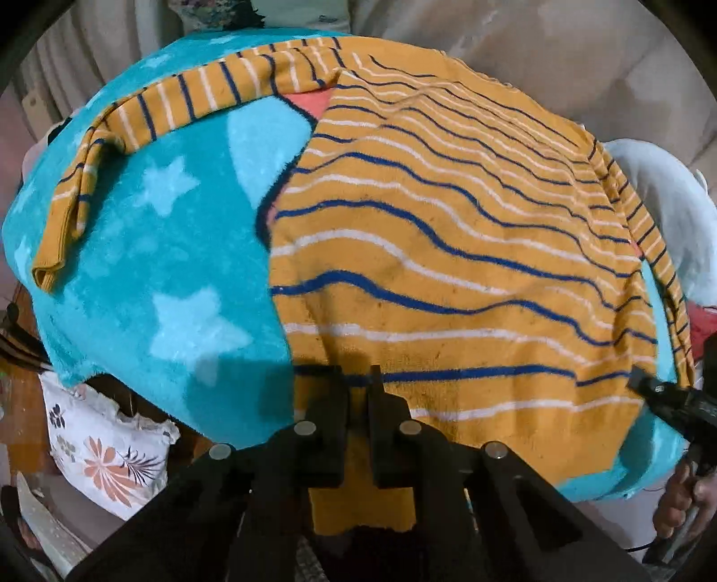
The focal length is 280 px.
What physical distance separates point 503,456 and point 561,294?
0.13 meters

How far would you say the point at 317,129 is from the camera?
162 mm

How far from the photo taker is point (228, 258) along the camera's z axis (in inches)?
5.19

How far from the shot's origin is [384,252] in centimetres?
13.2

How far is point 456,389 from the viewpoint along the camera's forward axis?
0.388ft

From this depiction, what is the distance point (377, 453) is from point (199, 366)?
0.304 ft

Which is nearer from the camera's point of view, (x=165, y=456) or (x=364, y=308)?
(x=364, y=308)

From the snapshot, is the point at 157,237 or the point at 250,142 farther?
the point at 250,142

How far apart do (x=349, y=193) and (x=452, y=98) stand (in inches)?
6.94

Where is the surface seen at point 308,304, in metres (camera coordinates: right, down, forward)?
(-0.023, 0.001, 0.127)

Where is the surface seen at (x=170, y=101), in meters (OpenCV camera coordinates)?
(-0.155, -0.167, 0.140)

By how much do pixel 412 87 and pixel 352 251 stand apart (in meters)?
0.20

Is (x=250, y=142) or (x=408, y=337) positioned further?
(x=250, y=142)

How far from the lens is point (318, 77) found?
182 millimetres

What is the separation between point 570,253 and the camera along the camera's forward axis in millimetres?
162

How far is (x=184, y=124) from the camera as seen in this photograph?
0.16 m

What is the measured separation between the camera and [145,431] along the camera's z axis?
0.39m

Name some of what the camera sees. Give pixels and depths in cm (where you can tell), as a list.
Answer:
- white pillow (663, 202)
- floral cushion (99, 452)
- turquoise blanket (170, 251): 12.8 cm
- mustard-yellow sweater (448, 251): 14.4 cm
